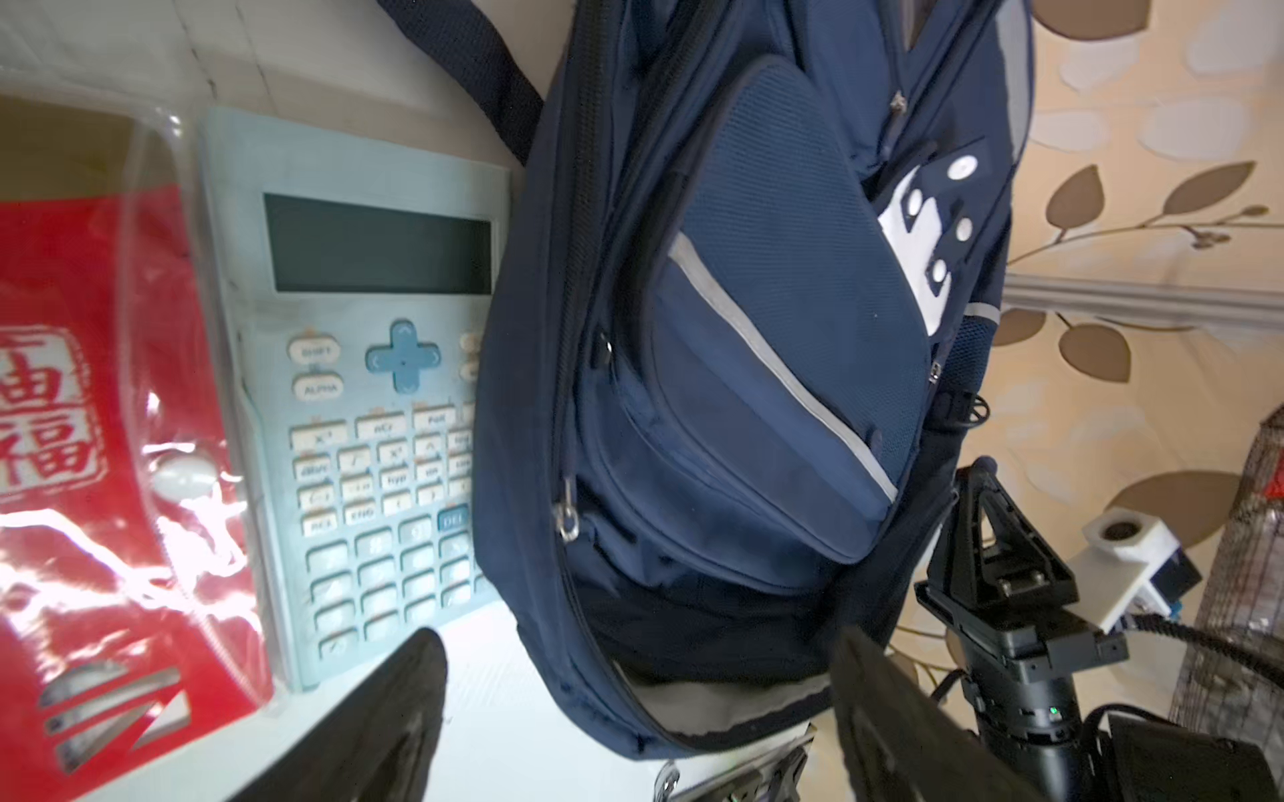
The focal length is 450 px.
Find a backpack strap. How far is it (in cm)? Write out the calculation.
Pixel: (448, 29)
Endpoints: (454, 79), (501, 37)
Apparent span = √((501 − 454)² + (79 − 37)²) = 63 px
True span ≈ 2.1 cm
Depth = focal length × true span ÷ apparent span = 450 × 2.1 ÷ 63 = 15.0 cm
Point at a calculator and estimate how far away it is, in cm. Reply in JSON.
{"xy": [358, 232], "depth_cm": 12.6}
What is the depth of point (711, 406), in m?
0.183
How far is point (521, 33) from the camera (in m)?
0.152
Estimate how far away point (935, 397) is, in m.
0.370
